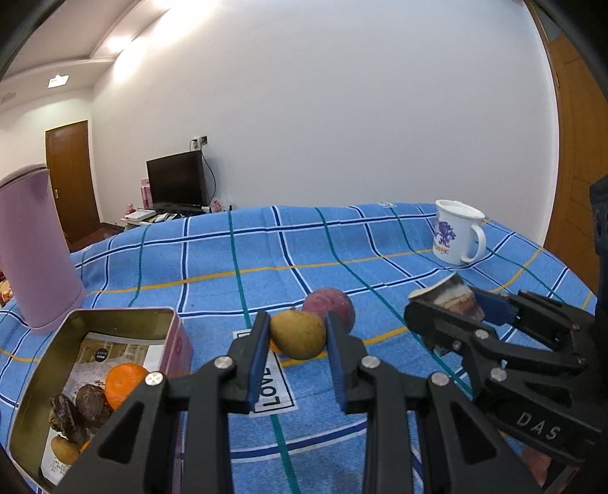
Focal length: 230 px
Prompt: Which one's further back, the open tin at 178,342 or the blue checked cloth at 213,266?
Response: blue checked cloth

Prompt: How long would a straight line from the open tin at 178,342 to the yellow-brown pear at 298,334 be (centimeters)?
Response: 12.3

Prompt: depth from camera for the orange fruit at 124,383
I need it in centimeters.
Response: 11.5

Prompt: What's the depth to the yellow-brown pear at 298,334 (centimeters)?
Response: 10.3

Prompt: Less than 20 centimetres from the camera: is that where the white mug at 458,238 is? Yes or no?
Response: No.

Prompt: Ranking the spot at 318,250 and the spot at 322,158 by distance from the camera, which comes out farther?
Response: spot at 322,158

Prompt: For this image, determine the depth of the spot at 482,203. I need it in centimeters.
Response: 99.3

